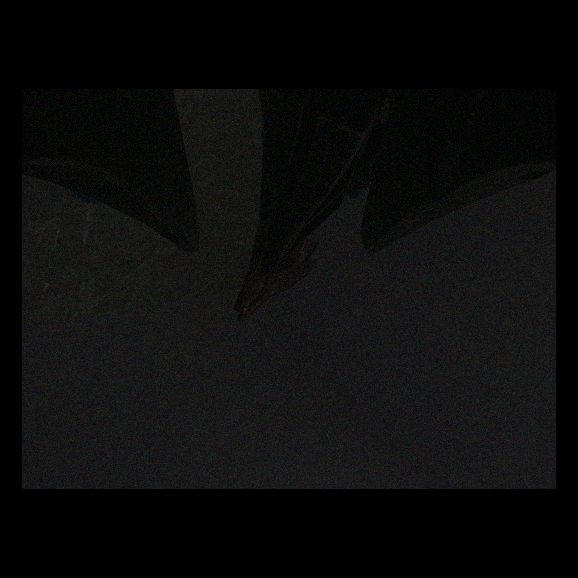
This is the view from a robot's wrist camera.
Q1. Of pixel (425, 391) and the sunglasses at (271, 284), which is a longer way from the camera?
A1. Pixel (425, 391)

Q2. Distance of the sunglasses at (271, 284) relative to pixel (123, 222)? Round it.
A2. Approximately 0.42 m

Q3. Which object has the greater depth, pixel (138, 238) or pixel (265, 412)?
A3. Pixel (265, 412)

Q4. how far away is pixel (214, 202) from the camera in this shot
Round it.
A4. Approximately 0.66 m

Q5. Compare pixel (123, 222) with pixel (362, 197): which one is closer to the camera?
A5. Pixel (123, 222)

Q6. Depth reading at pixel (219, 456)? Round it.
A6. Approximately 0.60 m

